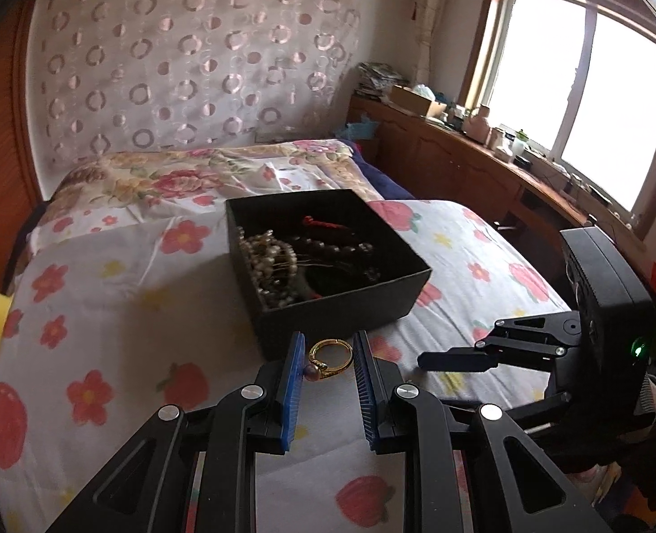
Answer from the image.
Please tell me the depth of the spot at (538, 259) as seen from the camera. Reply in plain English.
The depth of the spot at (538, 259) is 49.4 in.
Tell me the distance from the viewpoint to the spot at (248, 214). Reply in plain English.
The range from the camera to the spot at (248, 214) is 9.3 in.
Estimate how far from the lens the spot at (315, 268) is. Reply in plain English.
The image puts the spot at (315, 268) at a depth of 8.9 in.
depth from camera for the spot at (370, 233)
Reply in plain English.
Along the camera's viewing axis, the spot at (370, 233) is 9.7 in out.
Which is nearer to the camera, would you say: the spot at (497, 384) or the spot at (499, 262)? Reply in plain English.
Weighing the spot at (497, 384) against the spot at (499, 262) for camera distance, the nearer is the spot at (497, 384).
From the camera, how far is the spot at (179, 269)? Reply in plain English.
The distance between the lens and the spot at (179, 269) is 8.9 in.
